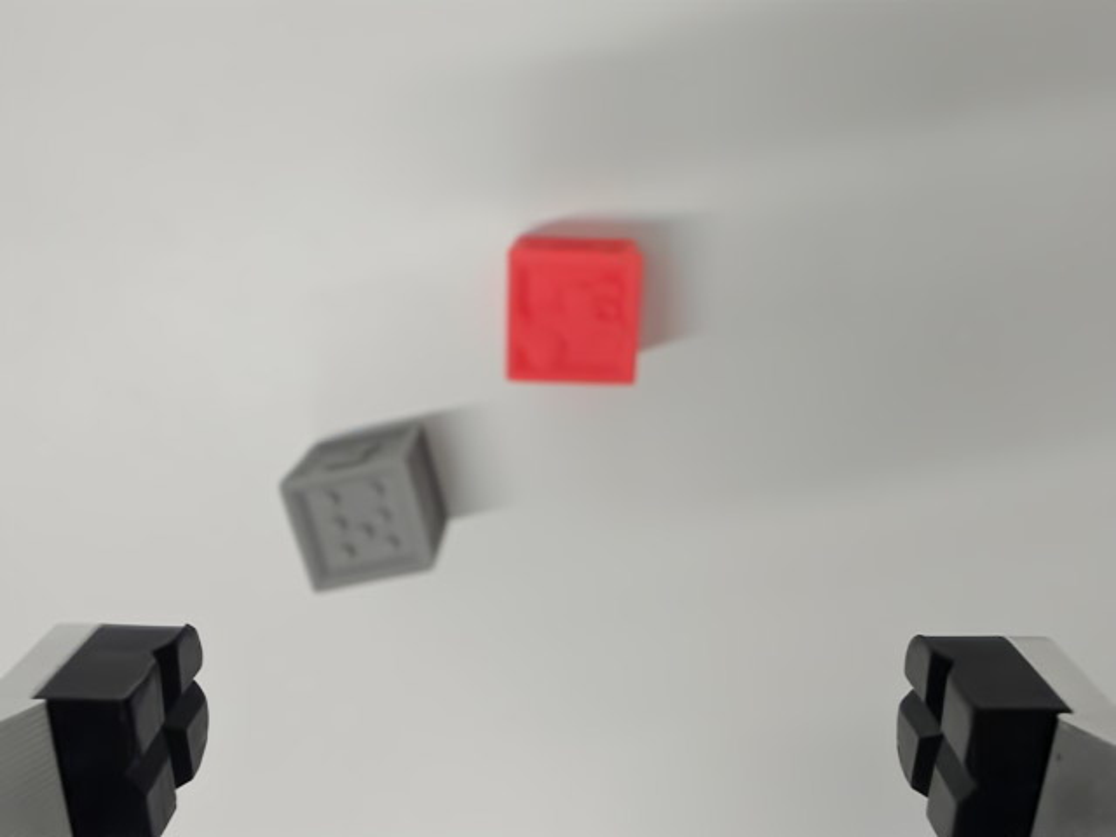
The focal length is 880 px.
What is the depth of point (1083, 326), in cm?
40.7
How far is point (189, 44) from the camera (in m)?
0.379
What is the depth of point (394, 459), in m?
0.374
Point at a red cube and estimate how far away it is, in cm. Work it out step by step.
Pixel: (576, 286)
Opposite edges: (510, 308), (639, 312)
Span in pixels = √((639 - 510)² + (312 - 308)²) = 129 px
Real span ≈ 5.2 cm
Depth = focal length × real span / span in pixels = 880 × 5.2 / 129 = 35.5 cm
